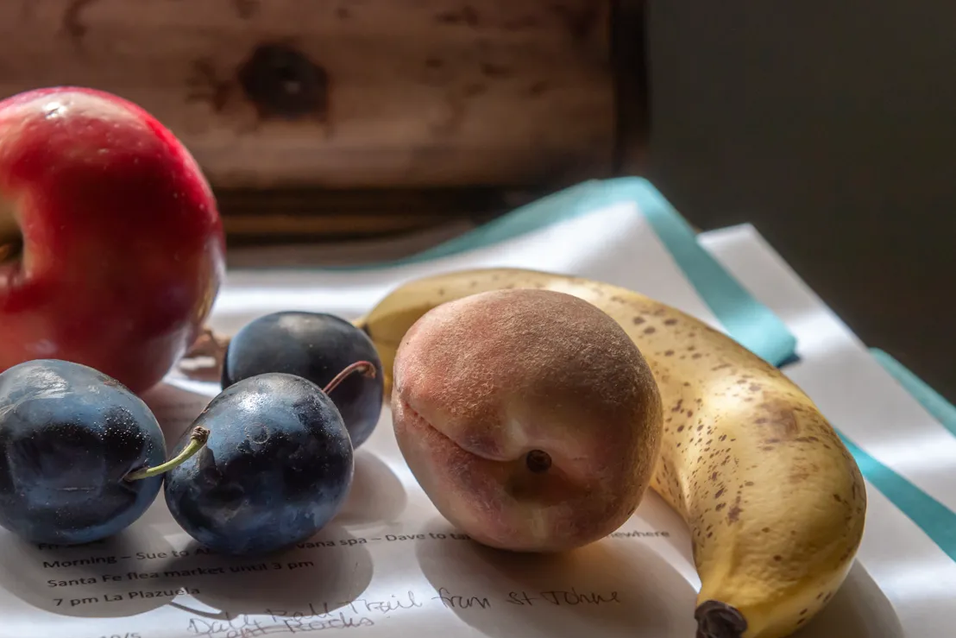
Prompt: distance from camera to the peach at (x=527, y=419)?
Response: It's 0.357 m away.

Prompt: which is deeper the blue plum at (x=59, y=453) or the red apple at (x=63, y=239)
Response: Farther: the red apple

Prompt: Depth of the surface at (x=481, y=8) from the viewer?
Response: It's roughly 0.597 m from the lens.

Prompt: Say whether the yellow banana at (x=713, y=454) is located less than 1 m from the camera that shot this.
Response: yep

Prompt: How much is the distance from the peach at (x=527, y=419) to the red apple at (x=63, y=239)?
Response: That's roughly 0.133 m.

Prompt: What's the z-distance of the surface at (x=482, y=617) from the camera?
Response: Maybe 0.357 m.

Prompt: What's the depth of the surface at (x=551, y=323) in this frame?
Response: 0.368 m from the camera.

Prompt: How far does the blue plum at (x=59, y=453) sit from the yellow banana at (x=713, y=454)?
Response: ~0.154 m

